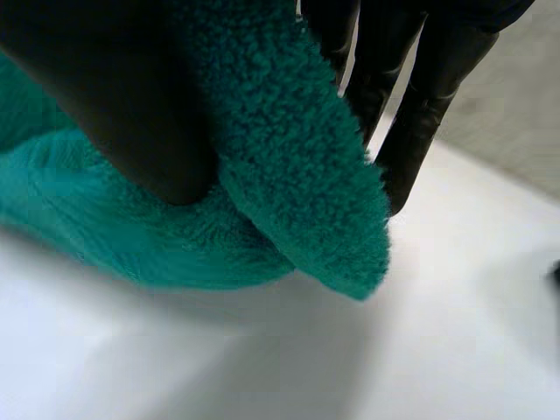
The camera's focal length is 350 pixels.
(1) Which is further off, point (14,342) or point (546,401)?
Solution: point (546,401)
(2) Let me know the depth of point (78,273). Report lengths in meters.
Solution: 0.152
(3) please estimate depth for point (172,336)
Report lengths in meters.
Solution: 0.143
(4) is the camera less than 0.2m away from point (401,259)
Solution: no
